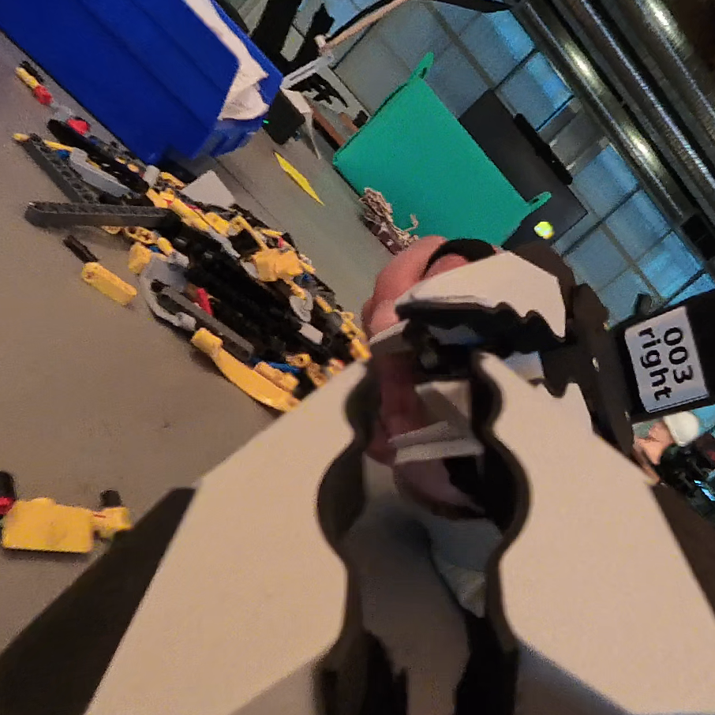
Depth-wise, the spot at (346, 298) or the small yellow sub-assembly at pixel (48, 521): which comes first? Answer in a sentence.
It looks like the small yellow sub-assembly at pixel (48, 521) is nearer.
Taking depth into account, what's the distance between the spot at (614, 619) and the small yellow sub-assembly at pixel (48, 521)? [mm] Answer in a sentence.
It comes to 166mm.
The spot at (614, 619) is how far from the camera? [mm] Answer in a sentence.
I'd estimate 68mm.
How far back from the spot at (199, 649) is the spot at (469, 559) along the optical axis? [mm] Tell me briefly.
Approximately 280mm.
